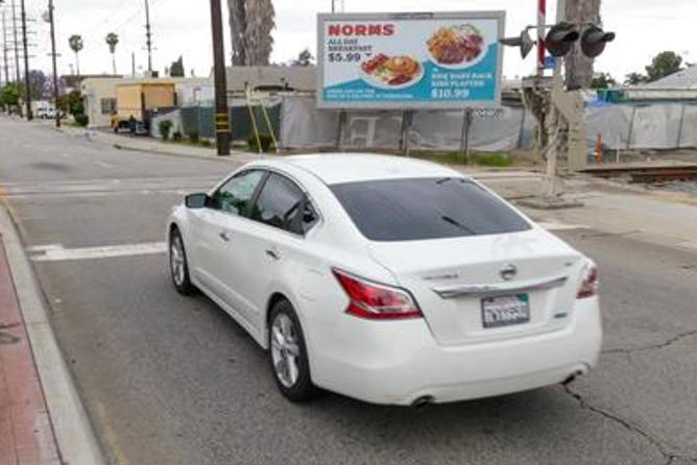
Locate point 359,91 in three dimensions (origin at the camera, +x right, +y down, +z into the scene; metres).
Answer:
(0.34, -4.67, 26.78)

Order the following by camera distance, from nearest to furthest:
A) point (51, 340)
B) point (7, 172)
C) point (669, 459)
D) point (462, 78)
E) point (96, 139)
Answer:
1. point (669, 459)
2. point (51, 340)
3. point (7, 172)
4. point (462, 78)
5. point (96, 139)

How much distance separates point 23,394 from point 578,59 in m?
26.3

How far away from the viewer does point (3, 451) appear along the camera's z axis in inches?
164

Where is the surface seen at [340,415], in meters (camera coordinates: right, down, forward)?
(-0.05, 1.14, 4.96)

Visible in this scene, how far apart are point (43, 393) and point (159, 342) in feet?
4.72

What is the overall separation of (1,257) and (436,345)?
22.1ft

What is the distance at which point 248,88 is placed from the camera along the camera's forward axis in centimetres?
3206

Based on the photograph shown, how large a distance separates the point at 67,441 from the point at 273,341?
1.49 meters

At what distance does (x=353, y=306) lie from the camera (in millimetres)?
4449

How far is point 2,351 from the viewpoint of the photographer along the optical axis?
5767 mm

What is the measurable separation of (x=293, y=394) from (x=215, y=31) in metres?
25.1

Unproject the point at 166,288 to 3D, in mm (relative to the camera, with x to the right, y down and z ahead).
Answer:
(-1881, 575, 8124)

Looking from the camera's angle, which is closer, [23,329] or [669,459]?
[669,459]

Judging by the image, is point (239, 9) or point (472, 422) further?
point (239, 9)

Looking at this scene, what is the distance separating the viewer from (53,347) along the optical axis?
6.00m

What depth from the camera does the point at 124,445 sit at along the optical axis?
4.52 m

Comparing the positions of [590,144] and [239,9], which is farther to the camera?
[239,9]

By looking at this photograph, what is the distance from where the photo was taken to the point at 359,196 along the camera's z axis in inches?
208

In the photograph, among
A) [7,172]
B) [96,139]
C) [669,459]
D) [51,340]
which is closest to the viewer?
[669,459]

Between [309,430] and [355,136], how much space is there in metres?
24.1

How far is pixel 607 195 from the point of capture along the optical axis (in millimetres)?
16918

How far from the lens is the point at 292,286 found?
4963 millimetres
